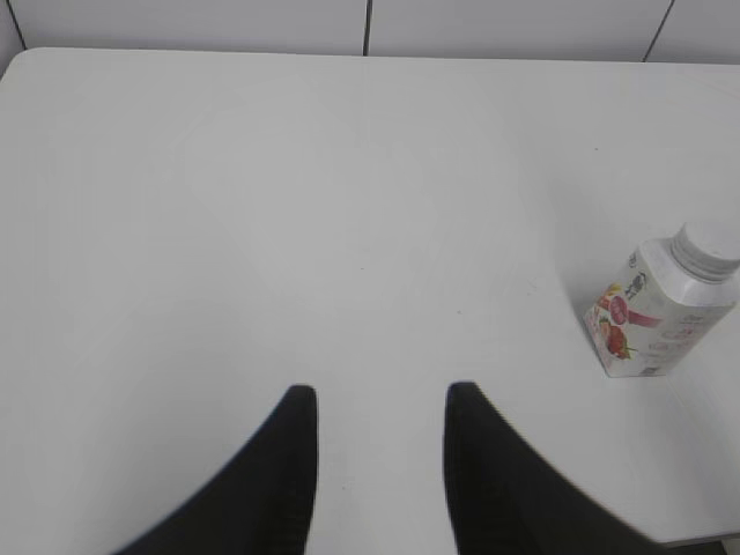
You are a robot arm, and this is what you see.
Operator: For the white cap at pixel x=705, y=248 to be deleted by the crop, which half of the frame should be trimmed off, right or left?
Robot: right
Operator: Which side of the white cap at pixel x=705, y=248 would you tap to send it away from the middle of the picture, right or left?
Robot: left
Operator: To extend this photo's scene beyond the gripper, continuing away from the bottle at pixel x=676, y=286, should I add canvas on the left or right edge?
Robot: left
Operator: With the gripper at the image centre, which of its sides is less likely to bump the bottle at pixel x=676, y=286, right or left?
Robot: left
